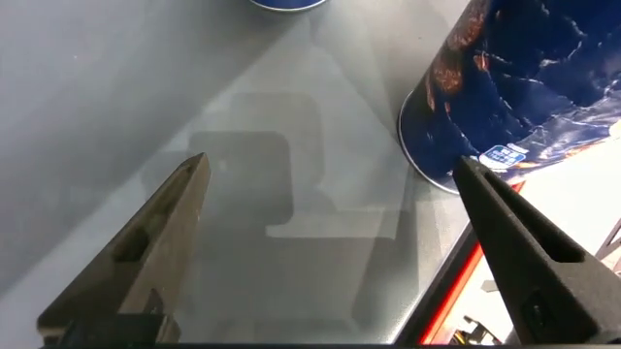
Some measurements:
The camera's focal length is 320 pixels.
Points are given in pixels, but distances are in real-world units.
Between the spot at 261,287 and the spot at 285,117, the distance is 8.2cm.
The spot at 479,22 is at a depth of 9.0cm.
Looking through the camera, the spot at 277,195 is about 14.8cm away.
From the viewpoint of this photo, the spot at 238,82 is 16.7cm away.
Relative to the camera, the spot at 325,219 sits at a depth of 14.5cm.
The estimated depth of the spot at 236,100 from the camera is 16.4cm.
